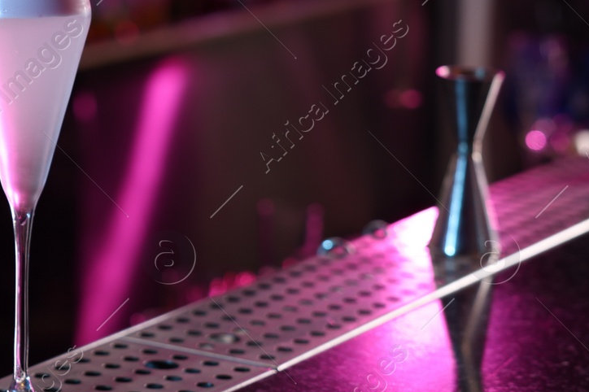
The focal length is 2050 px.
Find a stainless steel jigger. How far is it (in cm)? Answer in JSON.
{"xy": [467, 170], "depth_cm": 122.7}
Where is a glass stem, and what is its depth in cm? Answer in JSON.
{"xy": [23, 382], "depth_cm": 97.6}
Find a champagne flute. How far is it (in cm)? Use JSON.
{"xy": [25, 124], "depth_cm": 97.1}
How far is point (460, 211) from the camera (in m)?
1.22
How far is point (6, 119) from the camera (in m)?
0.97
